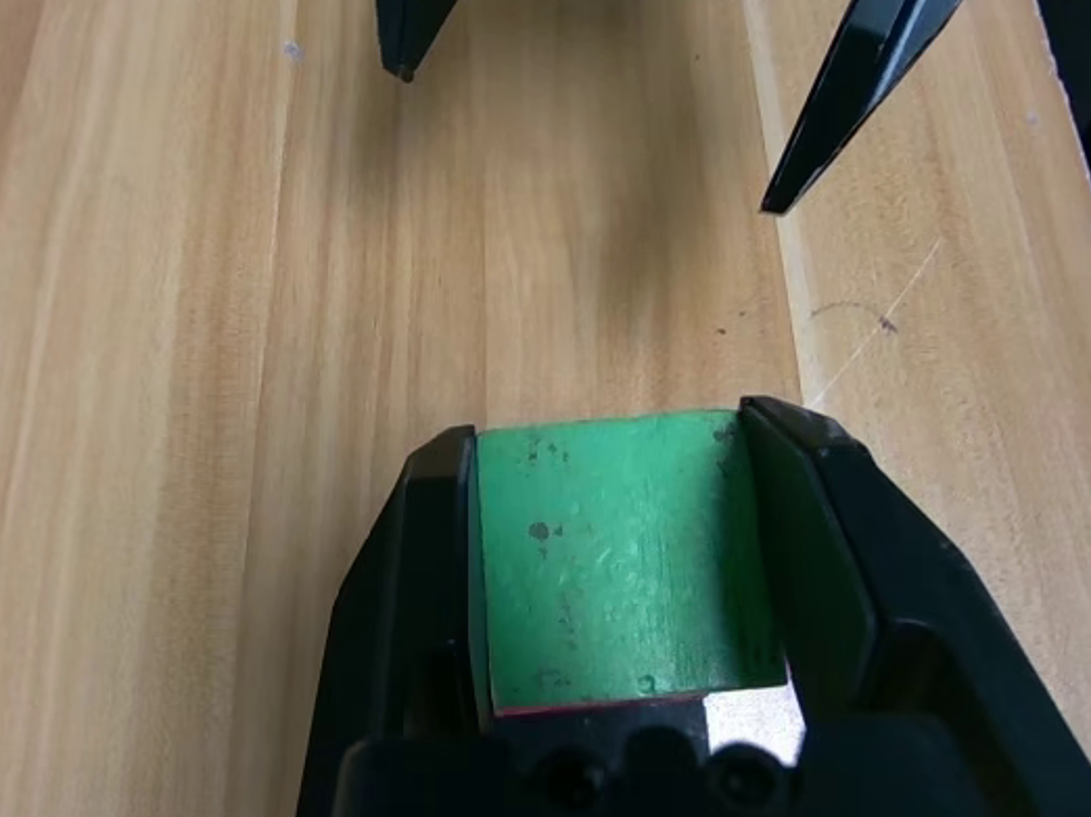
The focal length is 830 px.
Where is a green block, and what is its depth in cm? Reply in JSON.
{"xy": [625, 594], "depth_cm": 11.2}
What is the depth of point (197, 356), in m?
0.216
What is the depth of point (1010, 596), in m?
0.192
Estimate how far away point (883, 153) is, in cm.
23.5
